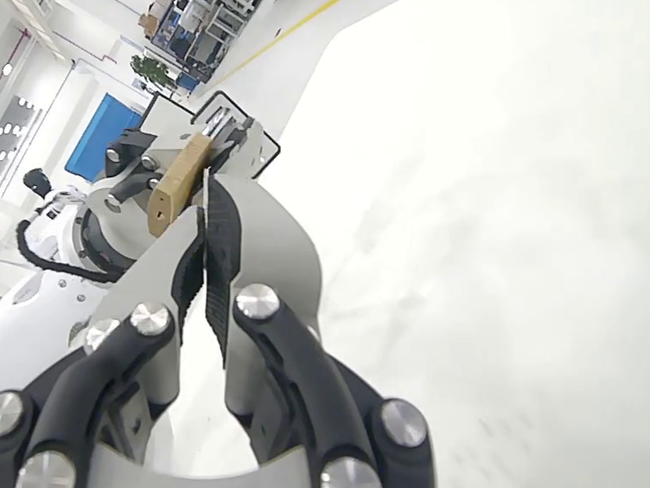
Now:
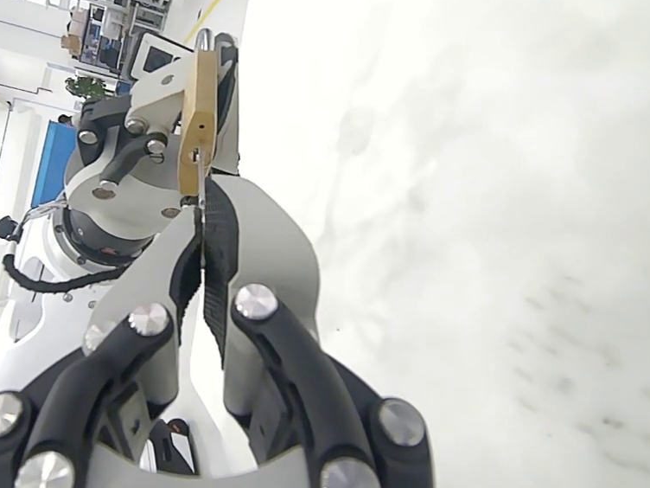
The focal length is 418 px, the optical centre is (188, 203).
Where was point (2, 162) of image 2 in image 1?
[49, 114]
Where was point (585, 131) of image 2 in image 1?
[582, 293]
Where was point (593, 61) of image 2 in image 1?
[611, 233]
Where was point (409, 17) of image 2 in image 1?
[466, 126]
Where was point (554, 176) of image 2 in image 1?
[542, 323]
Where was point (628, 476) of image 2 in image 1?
out of view
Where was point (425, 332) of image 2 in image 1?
hidden
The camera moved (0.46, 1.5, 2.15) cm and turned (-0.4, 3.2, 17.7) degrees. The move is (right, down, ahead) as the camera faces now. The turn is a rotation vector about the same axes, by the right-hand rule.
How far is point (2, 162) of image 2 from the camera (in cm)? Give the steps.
Same point in image 1: (49, 114)
Lens distortion: small
With the camera's turn undone = (49, 114) rotated by (0.4, -3.2, -17.7) degrees = (1, 160)
Parallax in y = 160 - 162 = -2 px, too small to triangulate
Estimated depth ~ 578.4 cm
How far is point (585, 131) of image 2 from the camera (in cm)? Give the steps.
Same point in image 1: (582, 293)
Lens distortion: too large to triangulate
Estimated depth ~ 16.2 cm
